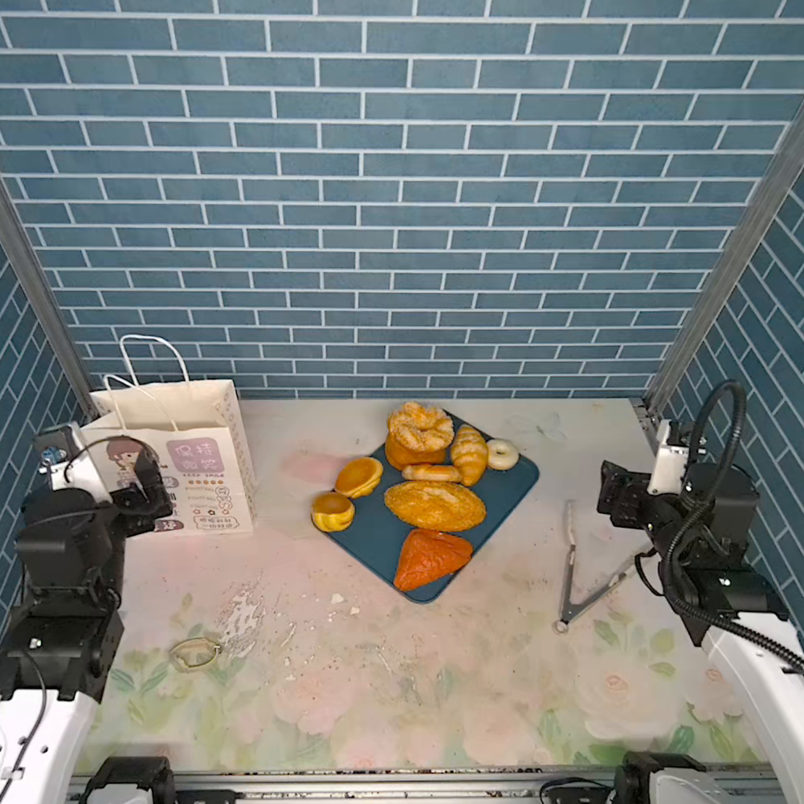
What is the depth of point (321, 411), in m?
1.23
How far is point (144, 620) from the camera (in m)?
0.94
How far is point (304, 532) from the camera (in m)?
1.05
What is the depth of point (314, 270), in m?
1.04
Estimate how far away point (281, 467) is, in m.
1.16
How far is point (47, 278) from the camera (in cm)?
105.9
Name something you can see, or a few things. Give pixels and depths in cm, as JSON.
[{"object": "large oval seeded bread", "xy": [410, 504], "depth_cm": 101.9}, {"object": "large round twisted bread", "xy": [411, 424], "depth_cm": 112.0}]
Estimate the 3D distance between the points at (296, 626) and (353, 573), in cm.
13.0
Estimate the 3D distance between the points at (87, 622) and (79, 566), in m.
0.05
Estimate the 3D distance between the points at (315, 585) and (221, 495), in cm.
21.4
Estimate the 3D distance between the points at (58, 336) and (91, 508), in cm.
76.4
